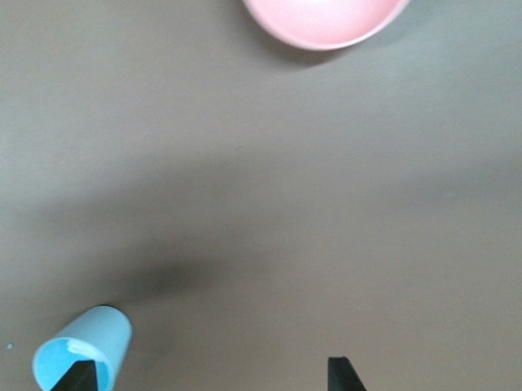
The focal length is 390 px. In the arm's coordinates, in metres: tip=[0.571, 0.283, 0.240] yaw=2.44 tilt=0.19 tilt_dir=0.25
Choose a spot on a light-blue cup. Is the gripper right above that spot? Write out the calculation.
Light-blue cup: at (99, 335)
Going straight down, the gripper lands at: (253, 216)
Offset right in the picture ≈ -0.144 m
Offset up in the picture ≈ -0.106 m
Picture right, in the arm's axes = (cos(yaw), sin(yaw)) = (cos(2.44), sin(2.44)) = (-0.764, 0.645)
Picture up, in the arm's axes = (-sin(yaw), cos(yaw)) = (-0.645, -0.764)
Move = offset right × picture right + offset up × picture up = -0.144 × (-0.764, 0.645) + (-0.106) × (-0.645, -0.764) = (0.178, -0.012) m
Target = tip + move = (0.571, 0.283) + (0.178, -0.012) = (0.749, 0.271) m
Distance to move = √(0.178² + (-0.012)²) = 0.178 m
Lined up (within 0.02 m)? 0.178 ≥ 0.02, so no
